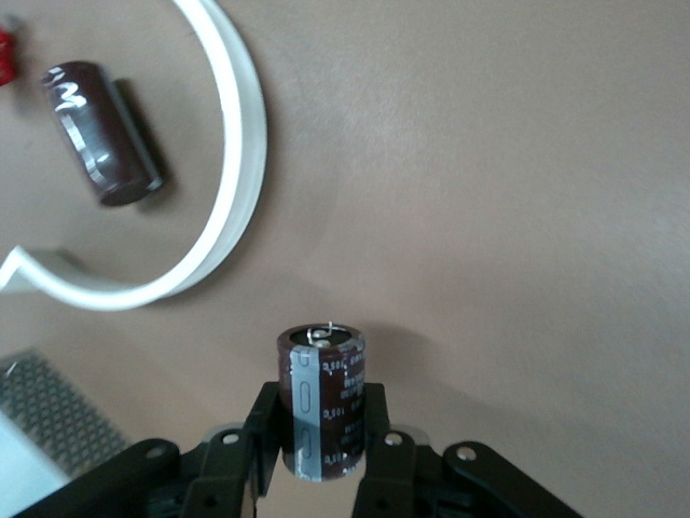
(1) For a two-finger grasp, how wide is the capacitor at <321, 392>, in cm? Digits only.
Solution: 2.8
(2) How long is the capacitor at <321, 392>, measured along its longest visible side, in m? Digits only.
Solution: 0.053
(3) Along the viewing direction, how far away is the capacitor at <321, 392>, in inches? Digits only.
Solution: 5.3
